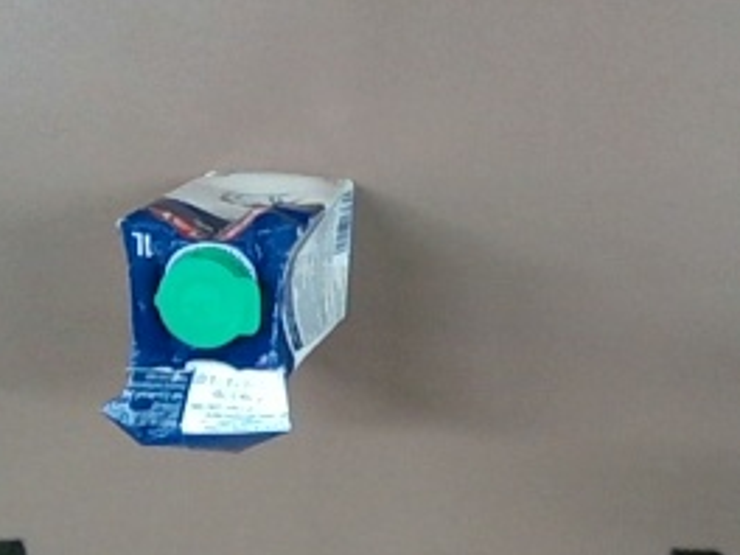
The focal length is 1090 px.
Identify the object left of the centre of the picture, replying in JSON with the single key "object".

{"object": "drink carton"}

Is the milk at pixel (x=217, y=312) in excess of 60 cm from the lens?

no

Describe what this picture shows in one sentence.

A blue and white one-litre carton with a green cap is seen from above, standing on a plain greyish-brown surface.

camera to the spot at (x=351, y=127) distance pls
Use cm. Number only.

53.6

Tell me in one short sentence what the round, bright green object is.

It is the plastic cap of a carton.

